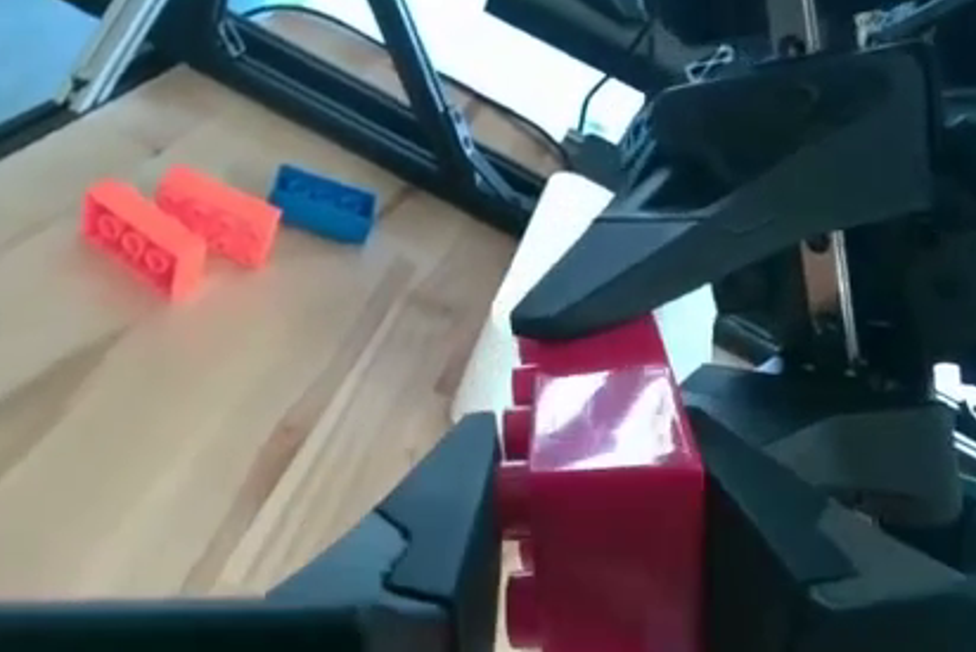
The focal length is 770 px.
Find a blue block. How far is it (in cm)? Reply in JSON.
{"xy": [328, 205], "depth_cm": 48.4}
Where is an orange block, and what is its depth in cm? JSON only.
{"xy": [221, 214], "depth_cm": 42.8}
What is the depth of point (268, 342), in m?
0.411
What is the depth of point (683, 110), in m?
0.155
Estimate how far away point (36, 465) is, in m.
0.313
